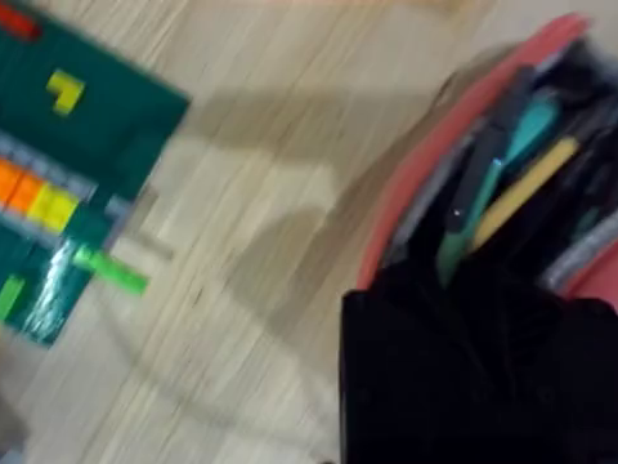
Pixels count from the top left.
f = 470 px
Of the point at column 102, row 406 and the point at column 586, row 126, the one nearer the lens is the point at column 586, row 126.
Along the camera's viewing axis, the point at column 63, row 281 is 26 cm out.
The point at column 40, row 406 is at a depth of 27 cm.
Relative to the camera, the point at column 84, row 48 sits at a depth of 25 cm.
